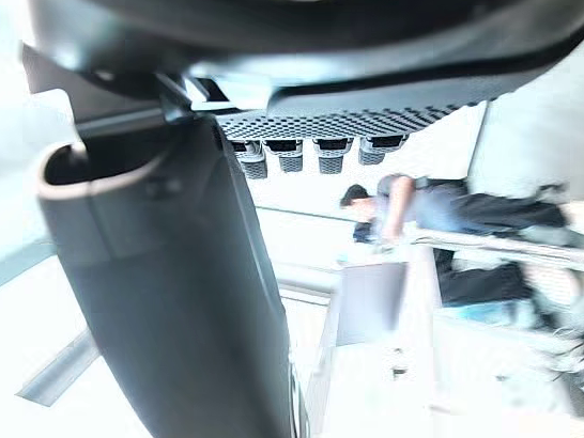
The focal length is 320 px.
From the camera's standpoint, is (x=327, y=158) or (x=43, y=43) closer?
(x=43, y=43)

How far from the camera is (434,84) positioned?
55 mm

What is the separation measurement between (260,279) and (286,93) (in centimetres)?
3.4

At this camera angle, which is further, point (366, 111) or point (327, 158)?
point (327, 158)

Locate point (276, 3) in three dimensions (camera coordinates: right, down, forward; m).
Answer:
(-0.002, -0.028, 0.044)

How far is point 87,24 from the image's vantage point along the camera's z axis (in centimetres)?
4.5

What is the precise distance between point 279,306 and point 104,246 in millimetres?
35

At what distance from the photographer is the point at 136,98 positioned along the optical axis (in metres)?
0.050

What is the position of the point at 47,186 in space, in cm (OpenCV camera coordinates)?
(-3.2, -0.4, 4.4)

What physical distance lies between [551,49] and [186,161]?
0.057m

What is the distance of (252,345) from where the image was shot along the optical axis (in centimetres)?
5.8

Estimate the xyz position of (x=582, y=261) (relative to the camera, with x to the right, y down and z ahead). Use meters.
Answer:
(1.003, 0.146, 1.073)

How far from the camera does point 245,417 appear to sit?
6.0 centimetres

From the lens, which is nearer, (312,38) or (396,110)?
(312,38)

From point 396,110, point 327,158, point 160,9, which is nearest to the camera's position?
point 160,9

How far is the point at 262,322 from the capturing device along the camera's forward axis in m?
0.060

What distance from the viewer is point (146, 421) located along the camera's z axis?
0.056 m

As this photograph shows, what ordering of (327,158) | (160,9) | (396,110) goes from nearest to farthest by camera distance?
(160,9), (396,110), (327,158)

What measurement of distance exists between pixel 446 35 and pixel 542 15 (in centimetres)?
1.3

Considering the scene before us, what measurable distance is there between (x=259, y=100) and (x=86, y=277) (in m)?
0.042

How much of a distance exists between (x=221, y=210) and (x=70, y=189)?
0.81 inches

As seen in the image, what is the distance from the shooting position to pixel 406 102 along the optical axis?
63mm

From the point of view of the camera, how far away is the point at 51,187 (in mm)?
45
